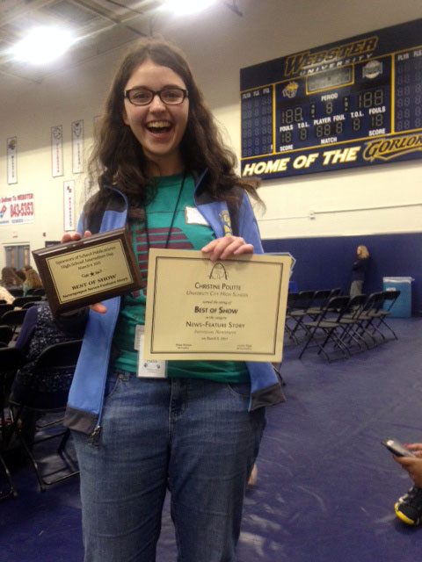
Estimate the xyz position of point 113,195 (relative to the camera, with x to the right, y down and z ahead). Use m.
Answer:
(-0.23, -0.21, 1.12)

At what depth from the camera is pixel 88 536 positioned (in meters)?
0.99

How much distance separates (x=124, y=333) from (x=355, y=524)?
6.30 feet

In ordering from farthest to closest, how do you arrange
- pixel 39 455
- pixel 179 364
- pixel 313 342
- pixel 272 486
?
pixel 313 342 → pixel 39 455 → pixel 272 486 → pixel 179 364

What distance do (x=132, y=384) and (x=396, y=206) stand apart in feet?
32.2

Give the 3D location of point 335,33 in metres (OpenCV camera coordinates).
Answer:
(2.68, -5.34, 10.03)

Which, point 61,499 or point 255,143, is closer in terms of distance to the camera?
point 61,499

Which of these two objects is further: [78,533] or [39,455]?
[39,455]

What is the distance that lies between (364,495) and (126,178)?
7.55ft

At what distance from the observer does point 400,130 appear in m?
9.36

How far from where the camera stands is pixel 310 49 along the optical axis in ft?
33.7

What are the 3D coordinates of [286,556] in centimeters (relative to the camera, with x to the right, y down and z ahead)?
(34, 123, 208)

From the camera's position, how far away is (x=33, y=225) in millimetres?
16000

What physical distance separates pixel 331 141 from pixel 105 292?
1005 centimetres

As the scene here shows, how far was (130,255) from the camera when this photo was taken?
100 cm

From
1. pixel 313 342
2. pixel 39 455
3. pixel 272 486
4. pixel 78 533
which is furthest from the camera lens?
pixel 313 342

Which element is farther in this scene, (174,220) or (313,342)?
(313,342)

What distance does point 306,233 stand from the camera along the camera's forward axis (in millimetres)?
11039

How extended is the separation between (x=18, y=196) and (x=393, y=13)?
42.6ft

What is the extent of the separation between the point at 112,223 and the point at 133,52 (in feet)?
1.33

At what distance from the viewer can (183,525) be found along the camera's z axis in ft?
3.33

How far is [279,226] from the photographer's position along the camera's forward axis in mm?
11383

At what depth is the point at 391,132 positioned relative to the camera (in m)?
9.44
